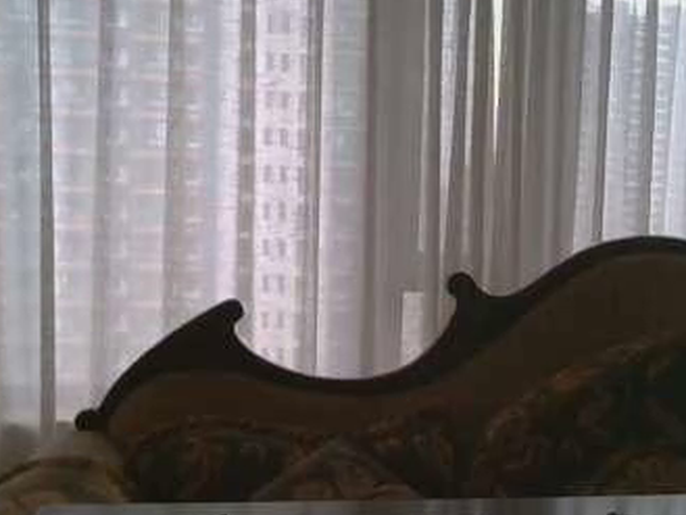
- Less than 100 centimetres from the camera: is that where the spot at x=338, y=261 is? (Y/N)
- N
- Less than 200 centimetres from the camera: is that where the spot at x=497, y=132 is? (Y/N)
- N
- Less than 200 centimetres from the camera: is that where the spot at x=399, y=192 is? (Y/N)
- N
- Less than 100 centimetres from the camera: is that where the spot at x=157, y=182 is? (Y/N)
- N
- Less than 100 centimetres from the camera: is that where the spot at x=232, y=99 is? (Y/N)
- N
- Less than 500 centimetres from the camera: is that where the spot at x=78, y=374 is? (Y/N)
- Y
